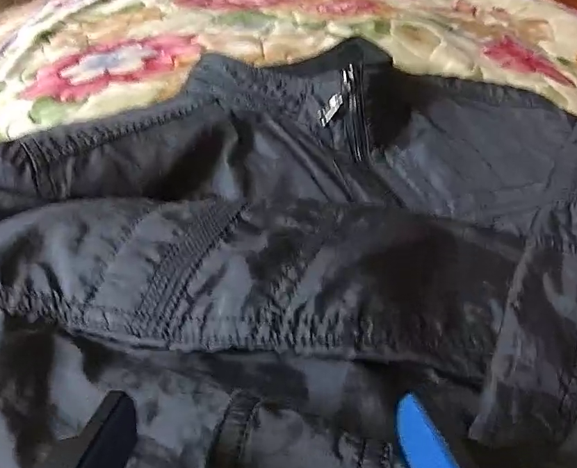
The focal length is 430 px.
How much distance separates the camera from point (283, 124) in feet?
0.922

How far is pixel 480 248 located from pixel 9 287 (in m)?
0.222

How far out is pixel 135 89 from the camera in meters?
0.359

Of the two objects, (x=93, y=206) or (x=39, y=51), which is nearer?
(x=93, y=206)

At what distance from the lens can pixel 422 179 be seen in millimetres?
258

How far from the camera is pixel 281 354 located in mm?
152

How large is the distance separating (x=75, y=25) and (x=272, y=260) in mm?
623

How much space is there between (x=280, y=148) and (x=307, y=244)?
0.102m

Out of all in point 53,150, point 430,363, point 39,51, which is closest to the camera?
point 430,363

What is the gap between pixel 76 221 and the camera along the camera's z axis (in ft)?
0.593

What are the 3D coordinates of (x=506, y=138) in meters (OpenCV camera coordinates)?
(0.164, -0.076, 0.291)

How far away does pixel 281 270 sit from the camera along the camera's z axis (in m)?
0.165

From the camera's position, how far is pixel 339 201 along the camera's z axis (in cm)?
23.7

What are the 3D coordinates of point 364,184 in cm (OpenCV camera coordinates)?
(4.5, -3.0, 25.2)

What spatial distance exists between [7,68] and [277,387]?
55.5 cm

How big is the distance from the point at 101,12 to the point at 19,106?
14.28 inches

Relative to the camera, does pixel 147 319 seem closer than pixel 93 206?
Yes

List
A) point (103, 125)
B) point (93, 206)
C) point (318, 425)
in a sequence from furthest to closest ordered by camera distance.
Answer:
point (103, 125) > point (93, 206) > point (318, 425)

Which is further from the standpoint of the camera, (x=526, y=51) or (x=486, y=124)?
(x=526, y=51)

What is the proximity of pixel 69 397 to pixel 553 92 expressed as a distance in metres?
0.528

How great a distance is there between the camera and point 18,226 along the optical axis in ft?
0.566

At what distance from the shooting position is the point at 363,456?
4.73 inches

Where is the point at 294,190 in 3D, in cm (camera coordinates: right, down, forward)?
(0.3, -2.4, 23.9)
